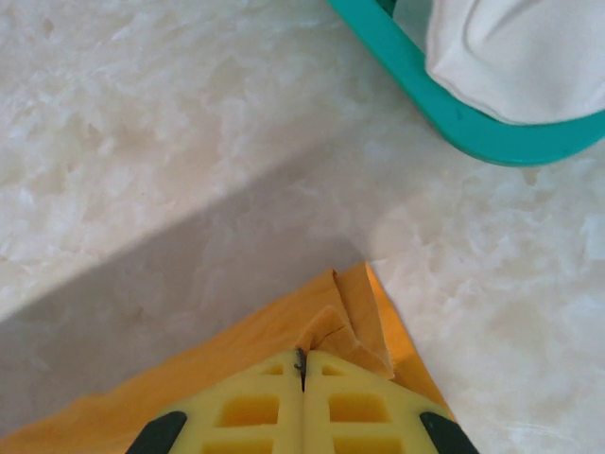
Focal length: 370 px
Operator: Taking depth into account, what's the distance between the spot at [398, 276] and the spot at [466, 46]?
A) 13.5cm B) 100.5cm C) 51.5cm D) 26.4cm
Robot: A
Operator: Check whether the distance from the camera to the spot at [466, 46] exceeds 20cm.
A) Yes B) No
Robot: B
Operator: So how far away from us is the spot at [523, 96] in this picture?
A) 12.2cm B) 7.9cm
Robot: A
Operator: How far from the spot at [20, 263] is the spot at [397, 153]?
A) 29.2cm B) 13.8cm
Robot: A
